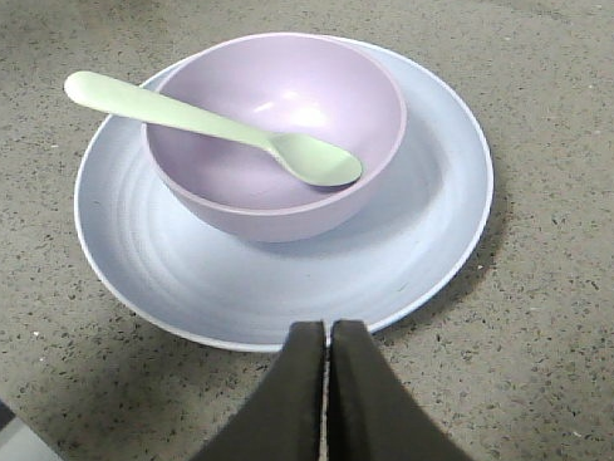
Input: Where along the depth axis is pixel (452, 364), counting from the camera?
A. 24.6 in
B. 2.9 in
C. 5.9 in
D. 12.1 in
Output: D
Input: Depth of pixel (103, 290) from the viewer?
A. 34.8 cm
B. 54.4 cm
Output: A
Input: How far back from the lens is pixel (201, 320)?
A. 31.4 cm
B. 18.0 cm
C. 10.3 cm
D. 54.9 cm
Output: A
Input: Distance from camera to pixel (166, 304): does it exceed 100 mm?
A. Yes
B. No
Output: A
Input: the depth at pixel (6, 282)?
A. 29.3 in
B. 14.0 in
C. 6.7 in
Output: B
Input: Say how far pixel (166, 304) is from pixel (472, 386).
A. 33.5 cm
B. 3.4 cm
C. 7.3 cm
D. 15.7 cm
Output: D
